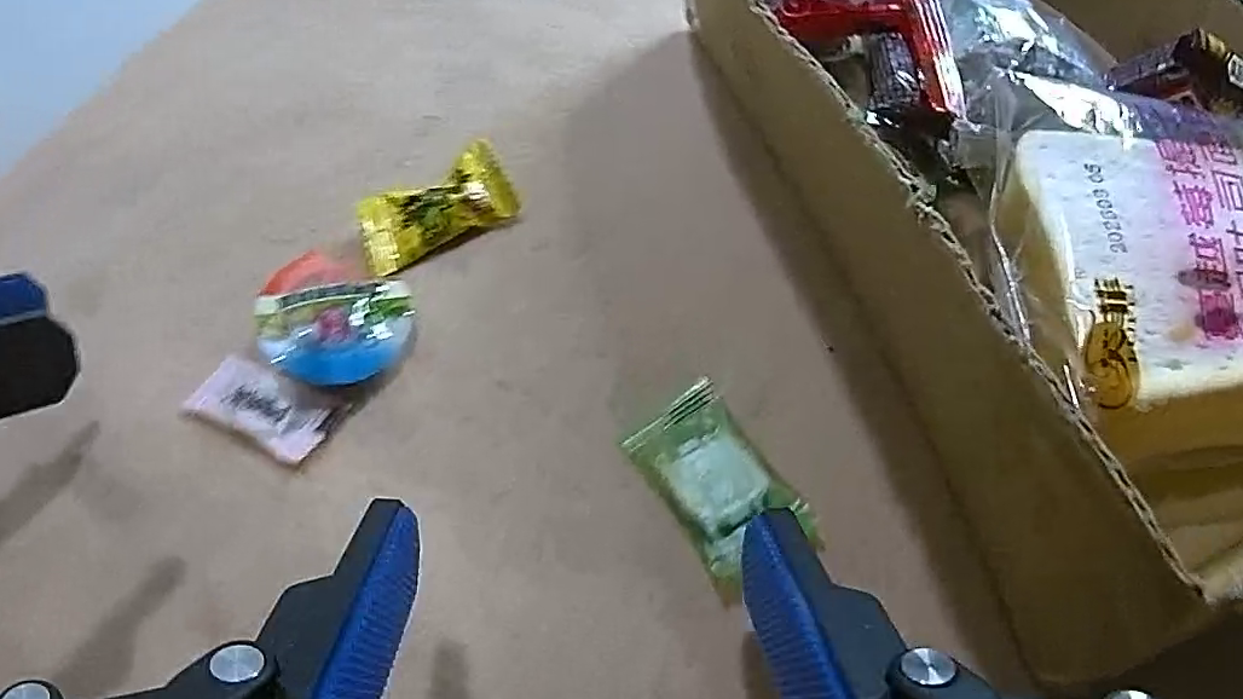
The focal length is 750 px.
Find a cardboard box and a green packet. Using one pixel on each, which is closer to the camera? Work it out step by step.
Cardboard box: pixel (1088, 573), depth ≈ 9.0 cm
Green packet: pixel (692, 448), depth ≈ 16.1 cm
Compare the depths: 9.0 < 16.1
Closer: cardboard box
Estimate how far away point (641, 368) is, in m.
0.18
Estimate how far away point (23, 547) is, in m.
0.17
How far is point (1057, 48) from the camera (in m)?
0.16
